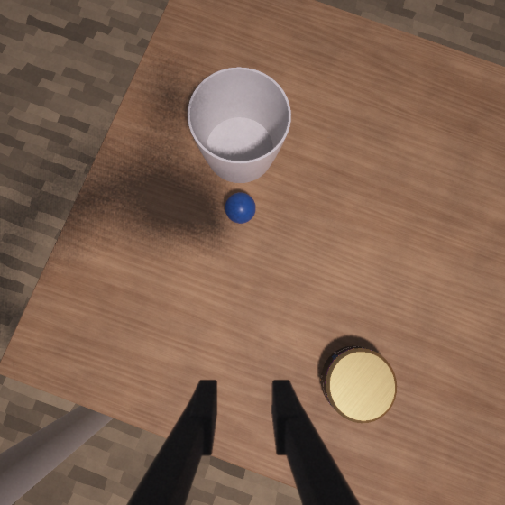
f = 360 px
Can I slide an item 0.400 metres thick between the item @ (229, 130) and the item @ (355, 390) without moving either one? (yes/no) No
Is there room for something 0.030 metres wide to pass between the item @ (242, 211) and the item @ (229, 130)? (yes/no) No
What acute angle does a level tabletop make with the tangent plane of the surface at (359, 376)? About 0°
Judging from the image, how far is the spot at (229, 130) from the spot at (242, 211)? About 0.128 metres
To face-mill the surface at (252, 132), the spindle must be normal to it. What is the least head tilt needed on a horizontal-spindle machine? About 90°
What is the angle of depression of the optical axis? About 81°
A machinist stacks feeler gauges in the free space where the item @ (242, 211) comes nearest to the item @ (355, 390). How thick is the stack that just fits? About 0.198 metres
